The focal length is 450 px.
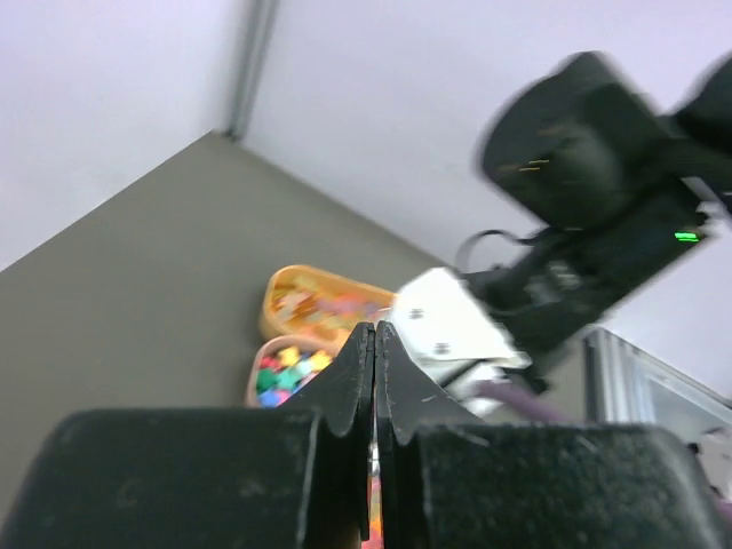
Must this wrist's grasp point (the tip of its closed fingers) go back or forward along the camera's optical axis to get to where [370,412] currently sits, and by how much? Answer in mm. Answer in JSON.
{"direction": "back", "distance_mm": 66}

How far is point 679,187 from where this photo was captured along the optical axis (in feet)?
0.66

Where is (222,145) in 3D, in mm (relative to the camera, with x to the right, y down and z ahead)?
(-234, -203, 697)

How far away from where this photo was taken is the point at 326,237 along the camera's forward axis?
2.177 ft

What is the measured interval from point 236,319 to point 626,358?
656 millimetres

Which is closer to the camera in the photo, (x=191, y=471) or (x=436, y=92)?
(x=191, y=471)

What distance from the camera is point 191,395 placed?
0.44 m

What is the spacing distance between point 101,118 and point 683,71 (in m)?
0.67

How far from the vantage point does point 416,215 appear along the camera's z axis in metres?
0.76

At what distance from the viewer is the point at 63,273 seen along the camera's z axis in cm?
46.6

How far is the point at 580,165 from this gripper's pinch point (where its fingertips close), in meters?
0.12

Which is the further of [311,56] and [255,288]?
[311,56]

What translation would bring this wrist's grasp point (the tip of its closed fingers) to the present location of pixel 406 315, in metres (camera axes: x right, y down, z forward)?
(0.015, -0.001, 0.059)

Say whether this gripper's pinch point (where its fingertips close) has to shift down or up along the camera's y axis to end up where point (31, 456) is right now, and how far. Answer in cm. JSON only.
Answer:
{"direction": "down", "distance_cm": 12.9}

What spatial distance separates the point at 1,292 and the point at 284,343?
277 millimetres

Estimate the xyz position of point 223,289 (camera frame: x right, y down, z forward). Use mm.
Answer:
(-178, 18, 535)

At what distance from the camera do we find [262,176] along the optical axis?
690mm

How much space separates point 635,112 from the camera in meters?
0.18

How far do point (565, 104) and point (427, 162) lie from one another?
1.727ft

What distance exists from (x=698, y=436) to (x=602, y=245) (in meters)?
0.70

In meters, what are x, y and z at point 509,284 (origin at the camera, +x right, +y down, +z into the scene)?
(0.079, 0.005, 0.257)

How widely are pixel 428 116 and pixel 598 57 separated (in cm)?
49.1

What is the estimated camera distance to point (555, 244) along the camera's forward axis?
23.6 centimetres

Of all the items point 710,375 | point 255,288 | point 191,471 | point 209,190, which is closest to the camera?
point 191,471

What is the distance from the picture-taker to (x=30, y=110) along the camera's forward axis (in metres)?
0.38

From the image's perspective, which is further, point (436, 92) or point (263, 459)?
point (436, 92)

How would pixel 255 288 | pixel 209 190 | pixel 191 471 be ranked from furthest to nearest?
pixel 209 190, pixel 255 288, pixel 191 471
